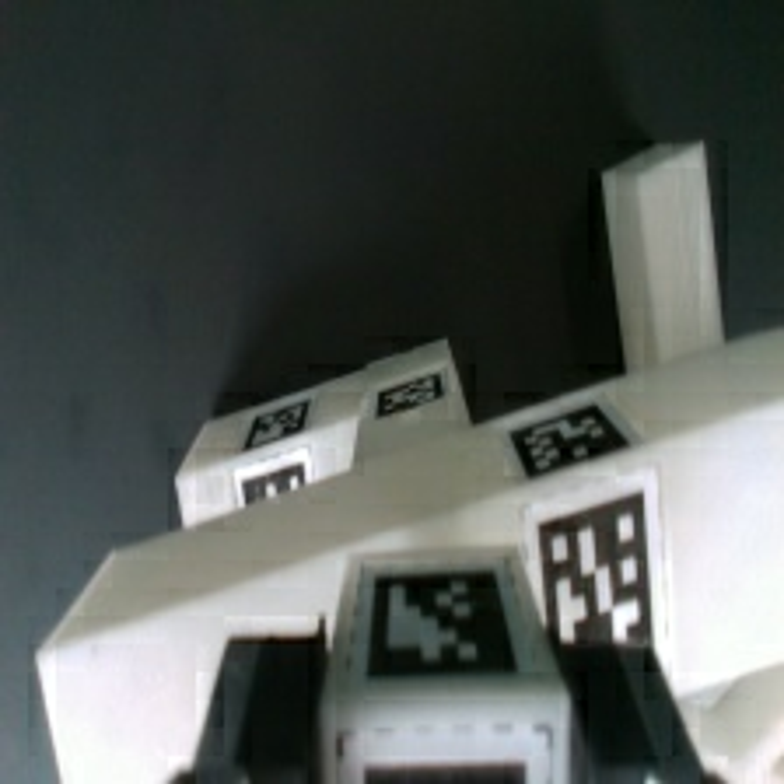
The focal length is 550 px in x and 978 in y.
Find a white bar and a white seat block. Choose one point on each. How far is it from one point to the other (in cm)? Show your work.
White bar: at (656, 246), depth ≈ 15.9 cm
White seat block: at (246, 579), depth ≈ 10.1 cm
Difference across the image ≈ 11.0 cm
Depth difference = 15.9 - 10.1 = 5.8 cm
Total distance = √(difference across the image² + depth difference²) = √(11.0² + 5.8²) = 12.4 cm
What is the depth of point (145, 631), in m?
0.100
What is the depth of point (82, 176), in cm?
19.0
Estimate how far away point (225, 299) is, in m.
0.194
